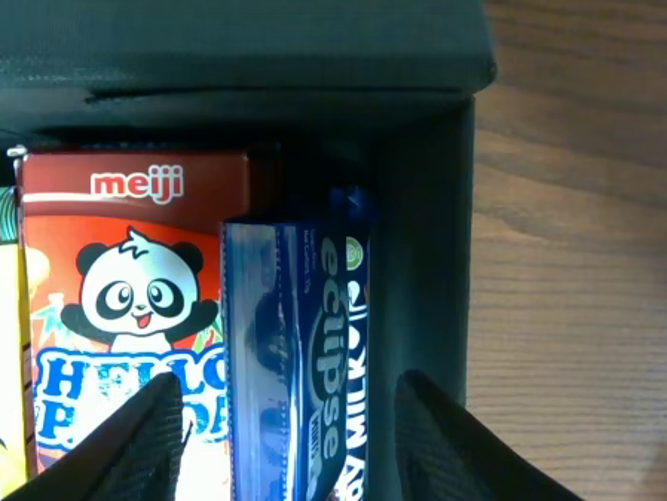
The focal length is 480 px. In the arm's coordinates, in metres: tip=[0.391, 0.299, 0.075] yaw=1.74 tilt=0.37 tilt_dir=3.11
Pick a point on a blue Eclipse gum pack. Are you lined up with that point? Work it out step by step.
Blue Eclipse gum pack: at (284, 302)
Spot straight below the gripper: (276, 378)
Error right in the image ≈ 0.002 m
Error up in the image ≈ 0.018 m
Image right, in the arm's axes = (cos(yaw), sin(yaw)) = (cos(1.74), sin(1.74)) = (-0.168, 0.986)
Image up, in the arm's axes = (-sin(yaw), cos(yaw)) = (-0.986, -0.168)
Move = error right * image right + error up * image up = 0.002 * (-0.168, 0.986) + 0.018 * (-0.986, -0.168) = (-0.018, -0.001) m
Goal = tip + move = (0.391, 0.299) + (-0.018, -0.001) = (0.373, 0.298) m
Length of the move = sqrt((-0.018)^2 + (-0.001)^2) = 0.018 m
Lined up (within 0.02 m)? 0.018 < 0.02, so yes
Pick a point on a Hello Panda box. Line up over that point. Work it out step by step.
Hello Panda box: at (127, 210)
Spot straight below the gripper: (276, 378)
Error right in the image ≈ -0.037 m
Error up in the image ≈ 0.039 m
Image right, in the arm's axes = (cos(yaw), sin(yaw)) = (cos(1.74), sin(1.74)) = (-0.168, 0.986)
Image up, in the arm's axes = (-sin(yaw), cos(yaw)) = (-0.986, -0.168)
Move = error right * image right + error up * image up = -0.037 * (-0.168, 0.986) + 0.039 * (-0.986, -0.168) = (-0.032, -0.043) m
Goal = tip + move = (0.391, 0.299) + (-0.032, -0.043) = (0.359, 0.256) m
Length of the move = sqrt((-0.032)^2 + (-0.043)^2) = 0.054 m
Already lined up (within 0.02 m)? 0.054 >= 0.02, so no
